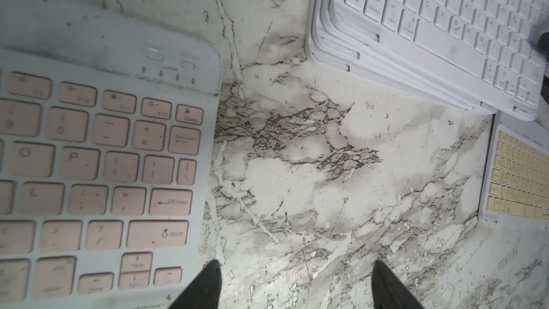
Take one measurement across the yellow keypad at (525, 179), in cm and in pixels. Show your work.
True size ≈ 9.9 cm
Opposite edges: (519, 216), (531, 147)
Size in the image = sqrt((531 - 519)^2 + (216 - 147)^2) = 70 px
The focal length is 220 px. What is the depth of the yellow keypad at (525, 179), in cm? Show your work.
Depth = focal length * true size / size in the image = 220 * 9.9 / 70 = 31.1 cm
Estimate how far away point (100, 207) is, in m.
0.11
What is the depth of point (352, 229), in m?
0.20
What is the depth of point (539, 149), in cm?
35.4
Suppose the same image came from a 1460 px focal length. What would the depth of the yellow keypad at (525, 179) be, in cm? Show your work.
Depth = focal length * true size / size in the image = 1460 * 9.9 / 70 = 206.5 cm
